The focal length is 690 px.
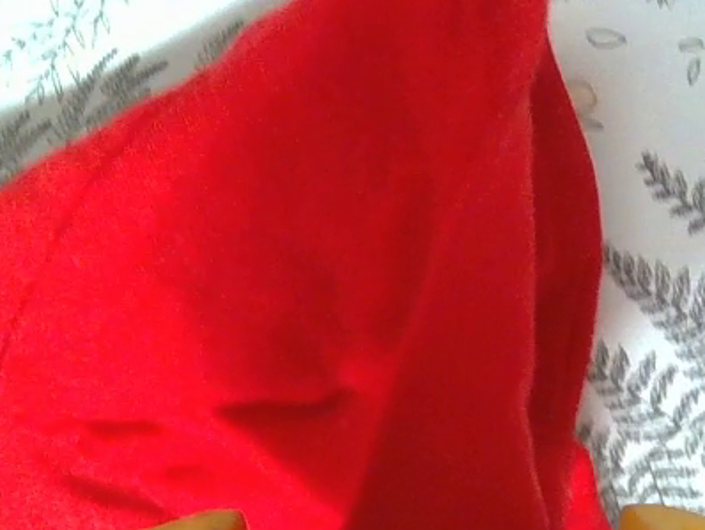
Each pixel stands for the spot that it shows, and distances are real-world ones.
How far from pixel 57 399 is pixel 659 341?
119mm

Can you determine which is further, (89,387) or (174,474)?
(174,474)

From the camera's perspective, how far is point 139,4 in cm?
17.6

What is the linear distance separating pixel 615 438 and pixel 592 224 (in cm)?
4.5

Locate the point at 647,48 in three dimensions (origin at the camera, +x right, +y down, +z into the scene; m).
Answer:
(0.063, -0.046, 0.142)

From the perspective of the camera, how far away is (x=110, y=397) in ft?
0.447

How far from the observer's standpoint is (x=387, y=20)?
14.2 centimetres

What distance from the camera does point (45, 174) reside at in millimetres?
122

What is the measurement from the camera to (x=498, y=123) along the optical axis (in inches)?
5.43

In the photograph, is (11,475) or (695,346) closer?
(695,346)

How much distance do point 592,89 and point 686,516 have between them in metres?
0.095

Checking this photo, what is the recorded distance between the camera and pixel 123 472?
161 mm

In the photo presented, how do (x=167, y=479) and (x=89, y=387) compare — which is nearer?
(x=89, y=387)

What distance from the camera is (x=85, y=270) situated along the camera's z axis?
0.121 m

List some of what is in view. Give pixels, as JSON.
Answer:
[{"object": "red t-shirt", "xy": [298, 293]}]

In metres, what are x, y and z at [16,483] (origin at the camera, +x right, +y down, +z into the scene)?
(-0.077, 0.051, 0.167)

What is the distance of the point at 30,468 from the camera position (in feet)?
0.546

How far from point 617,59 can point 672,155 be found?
0.024 meters
